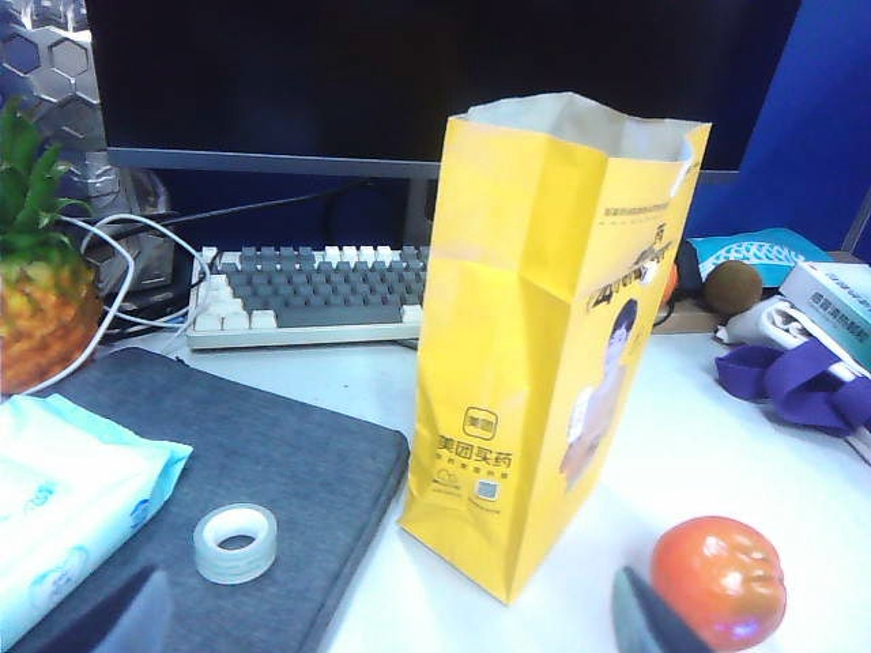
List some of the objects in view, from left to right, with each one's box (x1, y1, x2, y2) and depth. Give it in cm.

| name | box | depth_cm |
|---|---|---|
| pineapple | [0, 99, 102, 395] | 46.8 |
| wet wipes pack | [0, 395, 192, 652] | 35.9 |
| dark gray laptop sleeve | [12, 348, 408, 653] | 43.7 |
| black computer monitor | [87, 0, 800, 178] | 51.7 |
| computer keyboard | [186, 246, 429, 348] | 61.0 |
| white tape roll | [193, 503, 278, 585] | 35.7 |
| yellow paper bag | [401, 94, 710, 603] | 28.6 |
| red tomato | [652, 517, 787, 652] | 35.0 |
| blue plastic package | [690, 227, 832, 287] | 78.6 |
| purple strap | [716, 339, 871, 435] | 57.4 |

